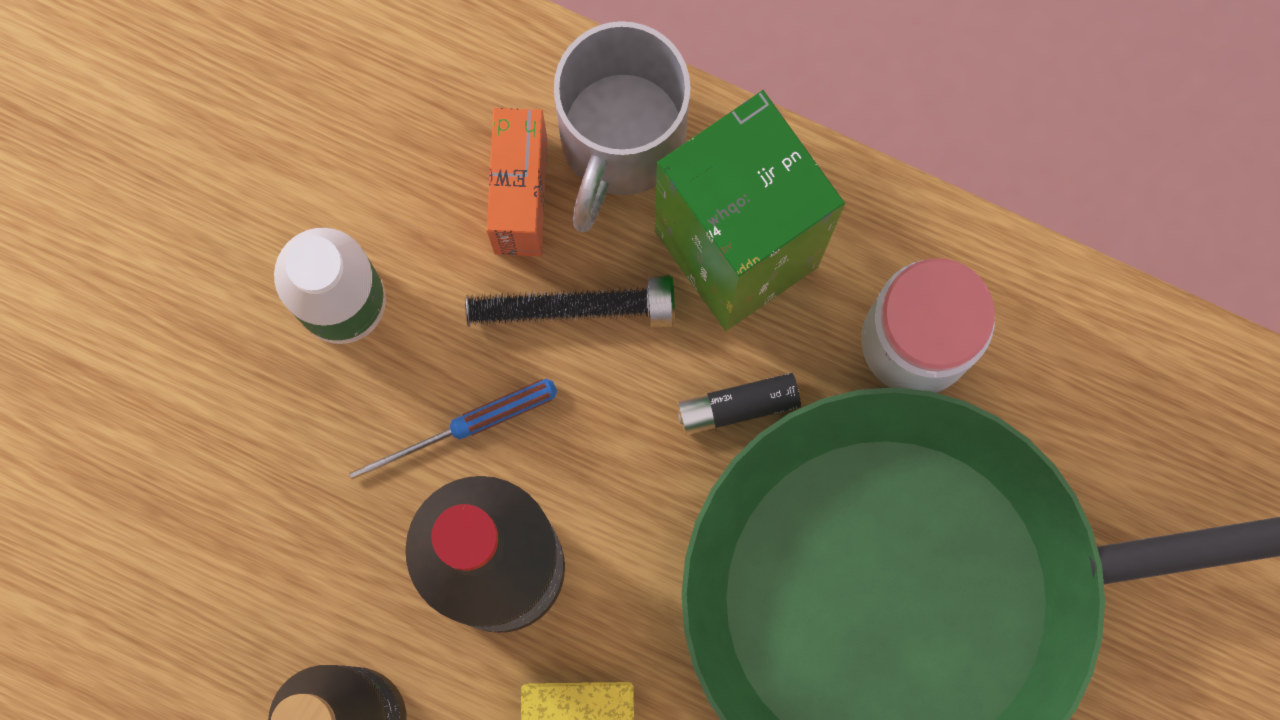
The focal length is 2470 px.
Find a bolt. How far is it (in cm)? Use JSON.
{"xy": [578, 305], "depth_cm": 144.0}
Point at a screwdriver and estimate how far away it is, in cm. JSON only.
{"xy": [478, 419], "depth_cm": 144.1}
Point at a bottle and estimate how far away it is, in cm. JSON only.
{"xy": [330, 285], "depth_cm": 134.0}
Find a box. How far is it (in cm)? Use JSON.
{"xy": [517, 182], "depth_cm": 139.4}
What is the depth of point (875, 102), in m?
2.224
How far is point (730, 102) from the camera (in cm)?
147.9
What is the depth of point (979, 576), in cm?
143.8
